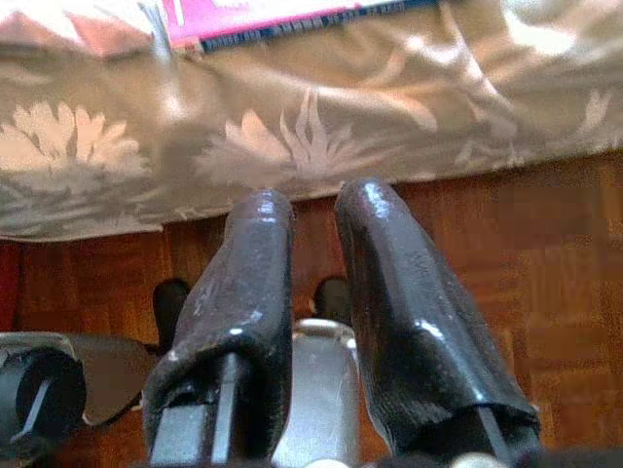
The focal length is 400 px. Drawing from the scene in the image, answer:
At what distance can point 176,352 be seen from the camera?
6.0cm

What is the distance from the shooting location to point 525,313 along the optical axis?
0.707 m

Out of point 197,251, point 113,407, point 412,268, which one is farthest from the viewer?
point 197,251

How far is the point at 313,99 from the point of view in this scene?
308mm

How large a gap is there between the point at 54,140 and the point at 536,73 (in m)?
0.400

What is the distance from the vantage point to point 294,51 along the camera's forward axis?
0.911 ft

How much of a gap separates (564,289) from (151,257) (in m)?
0.756

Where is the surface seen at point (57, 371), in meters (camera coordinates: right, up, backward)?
(-0.224, -0.125, -0.337)

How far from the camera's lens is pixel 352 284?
0.266ft

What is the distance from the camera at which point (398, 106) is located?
1.056 feet

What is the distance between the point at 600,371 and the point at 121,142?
0.853 meters

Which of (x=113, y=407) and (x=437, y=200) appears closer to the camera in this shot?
(x=113, y=407)

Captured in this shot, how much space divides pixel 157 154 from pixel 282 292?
325 mm

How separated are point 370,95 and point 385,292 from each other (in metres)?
0.276

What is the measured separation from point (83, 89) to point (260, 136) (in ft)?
0.459

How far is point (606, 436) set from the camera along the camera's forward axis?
2.310 ft

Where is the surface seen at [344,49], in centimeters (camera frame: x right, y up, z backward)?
(2.4, 13.2, -28.0)

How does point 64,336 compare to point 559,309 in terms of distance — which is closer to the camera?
point 64,336

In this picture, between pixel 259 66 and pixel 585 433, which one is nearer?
pixel 259 66

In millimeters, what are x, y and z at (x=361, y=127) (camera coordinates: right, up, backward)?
(44, 91, -342)

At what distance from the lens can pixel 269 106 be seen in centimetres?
31.1

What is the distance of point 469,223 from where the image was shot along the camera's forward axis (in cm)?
70.2

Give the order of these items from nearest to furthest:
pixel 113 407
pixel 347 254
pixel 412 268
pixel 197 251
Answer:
1. pixel 412 268
2. pixel 347 254
3. pixel 113 407
4. pixel 197 251
